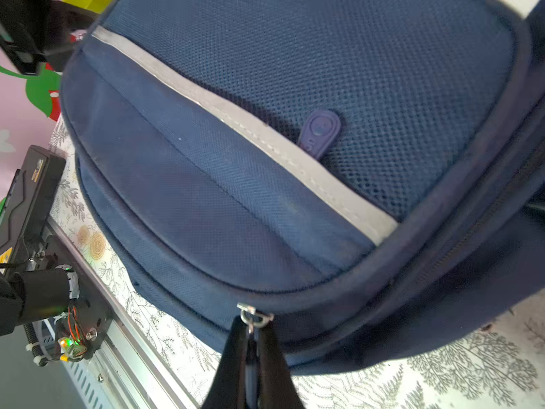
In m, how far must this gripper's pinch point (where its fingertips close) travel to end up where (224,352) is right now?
0.02

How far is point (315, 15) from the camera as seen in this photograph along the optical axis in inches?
3.70

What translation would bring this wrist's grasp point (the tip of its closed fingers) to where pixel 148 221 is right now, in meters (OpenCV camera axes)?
(-0.045, -0.041, 0.002)

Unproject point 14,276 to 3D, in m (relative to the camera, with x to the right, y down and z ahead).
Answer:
(-0.339, 0.088, 0.272)

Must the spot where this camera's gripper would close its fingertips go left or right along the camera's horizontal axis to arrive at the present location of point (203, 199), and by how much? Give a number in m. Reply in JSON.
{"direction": "left", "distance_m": 0.021}

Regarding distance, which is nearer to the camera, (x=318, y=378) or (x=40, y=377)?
(x=318, y=378)

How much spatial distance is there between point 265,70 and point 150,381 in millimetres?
329

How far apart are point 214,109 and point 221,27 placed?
44 millimetres

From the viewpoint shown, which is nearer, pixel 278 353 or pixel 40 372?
pixel 278 353

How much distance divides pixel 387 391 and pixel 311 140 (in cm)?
19.5

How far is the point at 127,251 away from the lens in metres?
0.11

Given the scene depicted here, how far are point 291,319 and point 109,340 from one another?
33.5 centimetres

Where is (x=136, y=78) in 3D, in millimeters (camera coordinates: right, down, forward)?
(-75, -65, 118)

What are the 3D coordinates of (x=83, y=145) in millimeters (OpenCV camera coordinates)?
(-110, -32, 124)

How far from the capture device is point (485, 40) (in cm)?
7.8

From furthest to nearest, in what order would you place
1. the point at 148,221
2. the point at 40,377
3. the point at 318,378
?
the point at 40,377 → the point at 318,378 → the point at 148,221

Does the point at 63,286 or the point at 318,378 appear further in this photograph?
the point at 63,286

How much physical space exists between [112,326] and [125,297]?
0.135 feet

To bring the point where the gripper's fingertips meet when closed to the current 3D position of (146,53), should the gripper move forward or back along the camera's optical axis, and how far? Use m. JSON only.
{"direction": "forward", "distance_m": 0.025}

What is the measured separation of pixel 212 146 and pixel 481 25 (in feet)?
0.33

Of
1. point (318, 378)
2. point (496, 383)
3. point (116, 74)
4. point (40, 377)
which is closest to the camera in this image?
point (116, 74)

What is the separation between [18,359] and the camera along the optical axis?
1.175 ft

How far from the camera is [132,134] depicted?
0.12 m

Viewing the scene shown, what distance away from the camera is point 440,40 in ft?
0.26

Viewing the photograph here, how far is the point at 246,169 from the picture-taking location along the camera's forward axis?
0.287ft

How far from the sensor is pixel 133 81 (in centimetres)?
12.0

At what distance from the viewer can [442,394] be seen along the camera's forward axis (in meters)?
0.17
